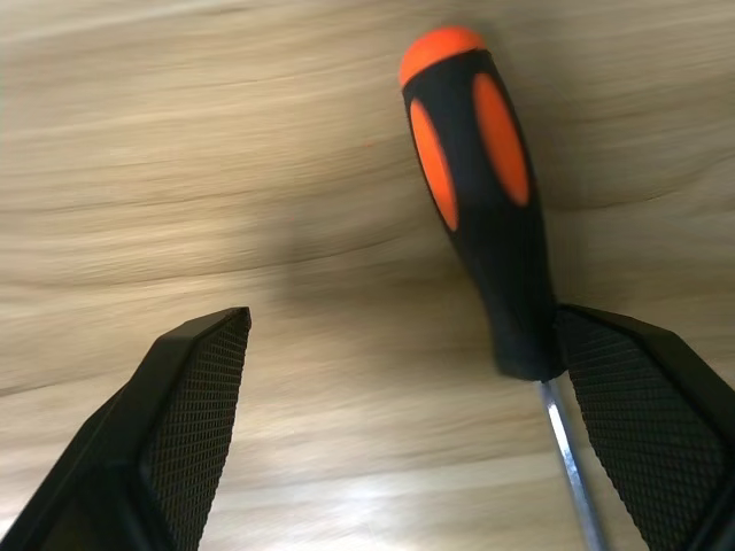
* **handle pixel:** column 489, row 195
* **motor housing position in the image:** motor housing not visible
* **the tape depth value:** not in the image
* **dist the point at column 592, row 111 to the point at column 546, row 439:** 0.084 m
